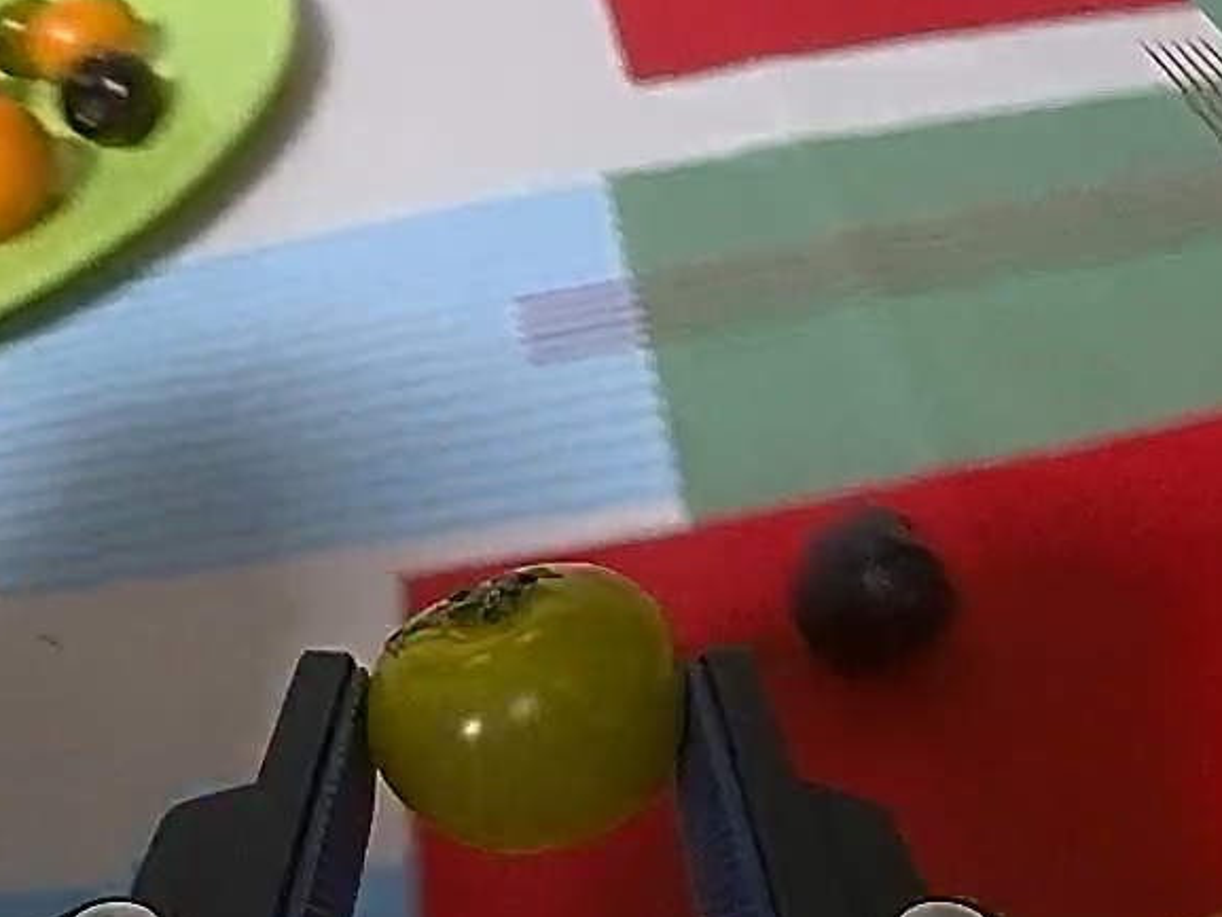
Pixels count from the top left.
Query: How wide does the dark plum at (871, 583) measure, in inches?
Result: 1.1 inches
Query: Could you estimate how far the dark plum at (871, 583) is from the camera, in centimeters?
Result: 20.3 centimeters
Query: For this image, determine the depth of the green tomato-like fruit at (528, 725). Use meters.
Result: 0.109 meters
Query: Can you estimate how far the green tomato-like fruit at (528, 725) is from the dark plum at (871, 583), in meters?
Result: 0.110 meters
